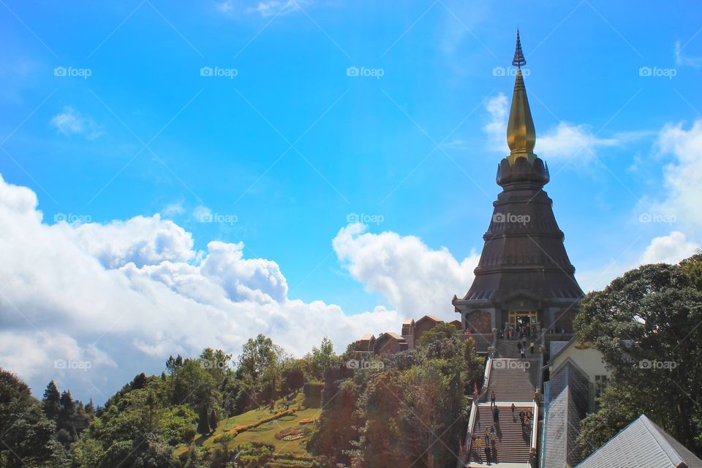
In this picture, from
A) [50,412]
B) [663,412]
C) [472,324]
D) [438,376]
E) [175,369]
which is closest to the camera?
[663,412]

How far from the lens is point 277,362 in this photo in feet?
227

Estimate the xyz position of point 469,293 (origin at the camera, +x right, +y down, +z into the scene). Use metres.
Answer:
(8.95, 4.51, 49.09)

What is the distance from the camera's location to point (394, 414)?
30.6 meters

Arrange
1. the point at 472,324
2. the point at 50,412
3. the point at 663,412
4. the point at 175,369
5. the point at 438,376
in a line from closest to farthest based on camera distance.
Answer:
the point at 663,412 → the point at 438,376 → the point at 472,324 → the point at 175,369 → the point at 50,412

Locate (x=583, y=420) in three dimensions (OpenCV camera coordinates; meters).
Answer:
(9.61, 7.73, 26.83)

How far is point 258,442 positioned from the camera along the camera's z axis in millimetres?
41469

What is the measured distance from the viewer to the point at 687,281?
26.8 m

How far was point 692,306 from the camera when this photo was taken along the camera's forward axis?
2433 cm

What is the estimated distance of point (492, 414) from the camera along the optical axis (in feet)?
106

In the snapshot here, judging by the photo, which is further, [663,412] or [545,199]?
[545,199]

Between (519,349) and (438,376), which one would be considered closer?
(438,376)

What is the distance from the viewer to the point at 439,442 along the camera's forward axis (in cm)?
2967

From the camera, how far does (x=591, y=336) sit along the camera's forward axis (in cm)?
2794

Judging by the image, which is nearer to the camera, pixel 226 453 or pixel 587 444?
pixel 587 444

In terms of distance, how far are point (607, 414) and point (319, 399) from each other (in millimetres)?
28487

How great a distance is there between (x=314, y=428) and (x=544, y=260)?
2173cm

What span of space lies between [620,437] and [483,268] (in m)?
33.3

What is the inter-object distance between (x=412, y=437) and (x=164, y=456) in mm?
16717

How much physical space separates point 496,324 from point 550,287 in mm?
4769

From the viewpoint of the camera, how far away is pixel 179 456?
41.3 meters

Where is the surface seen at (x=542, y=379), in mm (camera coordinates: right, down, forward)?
(10492, 8004, 35562)

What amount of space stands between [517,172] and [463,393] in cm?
2443
